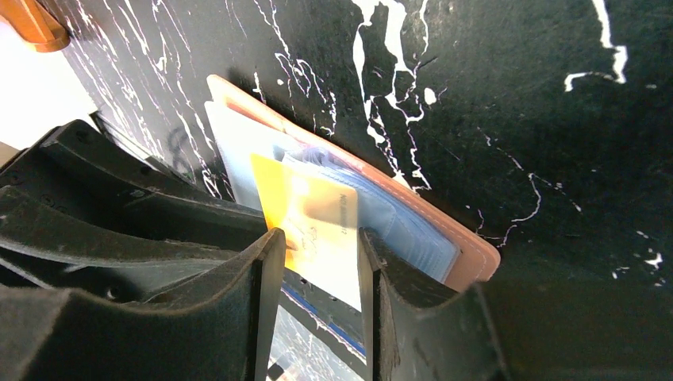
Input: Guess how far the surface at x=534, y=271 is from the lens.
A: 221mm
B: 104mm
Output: B
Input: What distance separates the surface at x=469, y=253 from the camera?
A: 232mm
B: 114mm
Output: B
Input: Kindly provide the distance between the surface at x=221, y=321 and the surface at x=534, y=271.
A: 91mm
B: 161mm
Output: A
